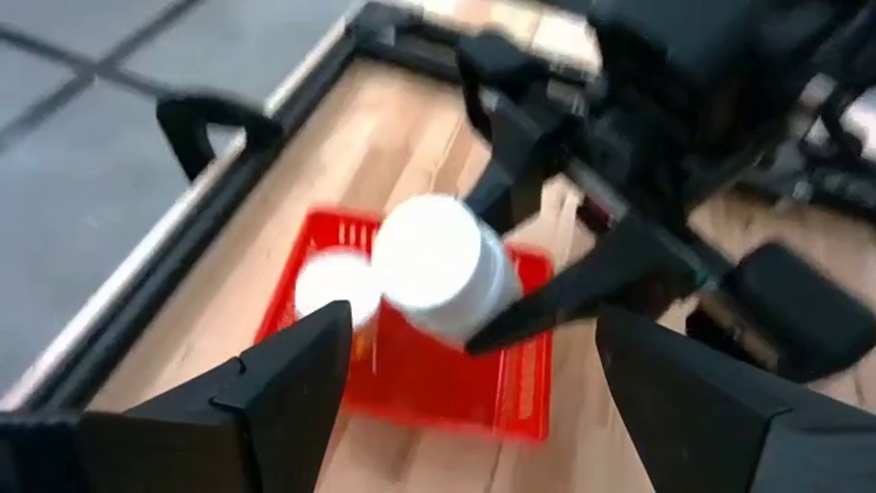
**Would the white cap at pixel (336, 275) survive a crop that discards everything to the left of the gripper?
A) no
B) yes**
A

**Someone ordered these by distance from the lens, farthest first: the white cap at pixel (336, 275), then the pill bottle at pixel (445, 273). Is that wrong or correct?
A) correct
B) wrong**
A

